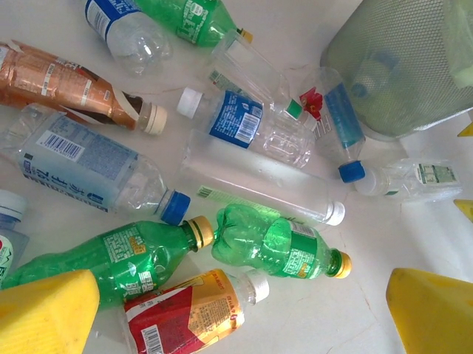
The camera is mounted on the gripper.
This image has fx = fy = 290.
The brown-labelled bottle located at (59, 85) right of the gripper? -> no
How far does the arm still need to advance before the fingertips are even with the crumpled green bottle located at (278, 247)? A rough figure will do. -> 16 centimetres
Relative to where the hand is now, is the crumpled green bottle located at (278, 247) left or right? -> right
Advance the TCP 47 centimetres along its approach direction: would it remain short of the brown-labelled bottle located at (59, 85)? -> no
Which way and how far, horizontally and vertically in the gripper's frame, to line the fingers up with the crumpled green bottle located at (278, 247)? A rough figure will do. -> right: 4 centimetres, down: 11 centimetres
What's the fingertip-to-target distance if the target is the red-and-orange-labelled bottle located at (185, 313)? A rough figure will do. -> 16 centimetres
